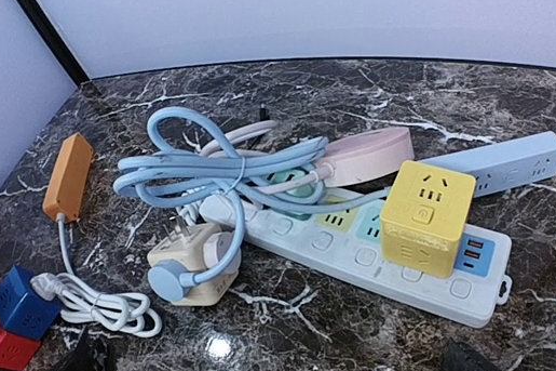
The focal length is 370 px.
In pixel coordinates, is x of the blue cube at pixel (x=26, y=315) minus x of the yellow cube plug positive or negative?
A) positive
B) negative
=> B)
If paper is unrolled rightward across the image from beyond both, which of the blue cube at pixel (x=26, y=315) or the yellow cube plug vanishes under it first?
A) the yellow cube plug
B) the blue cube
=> B)
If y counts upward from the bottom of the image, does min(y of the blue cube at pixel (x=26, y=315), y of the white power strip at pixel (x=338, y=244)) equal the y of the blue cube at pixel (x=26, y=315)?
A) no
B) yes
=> B)
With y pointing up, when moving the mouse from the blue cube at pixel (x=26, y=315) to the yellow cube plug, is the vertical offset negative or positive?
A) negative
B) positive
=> B)
